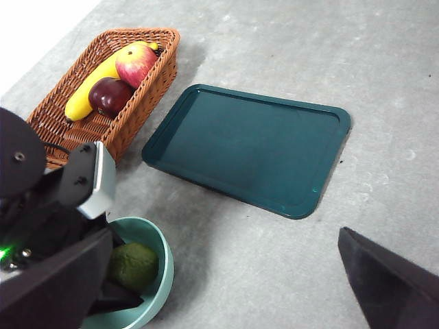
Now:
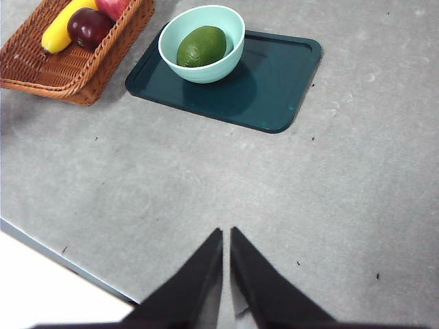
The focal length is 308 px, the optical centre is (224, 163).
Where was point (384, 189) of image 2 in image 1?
hidden
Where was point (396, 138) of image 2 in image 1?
out of view
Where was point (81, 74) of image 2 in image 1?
hidden
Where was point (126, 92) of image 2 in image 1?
[142, 162]
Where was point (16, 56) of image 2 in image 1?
[41, 124]
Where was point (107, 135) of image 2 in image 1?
[119, 210]
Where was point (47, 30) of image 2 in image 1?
[71, 98]
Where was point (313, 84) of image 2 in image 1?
[341, 161]
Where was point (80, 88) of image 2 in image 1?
hidden
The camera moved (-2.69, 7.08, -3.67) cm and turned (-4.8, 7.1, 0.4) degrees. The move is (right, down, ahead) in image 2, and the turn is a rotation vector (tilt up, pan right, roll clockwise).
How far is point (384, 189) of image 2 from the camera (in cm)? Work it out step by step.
In image 1: hidden, so can't triangulate
Estimated depth ≈ 33.3 cm
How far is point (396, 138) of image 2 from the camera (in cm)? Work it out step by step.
In image 1: out of view, so can't triangulate
Estimated depth ≈ 35.9 cm
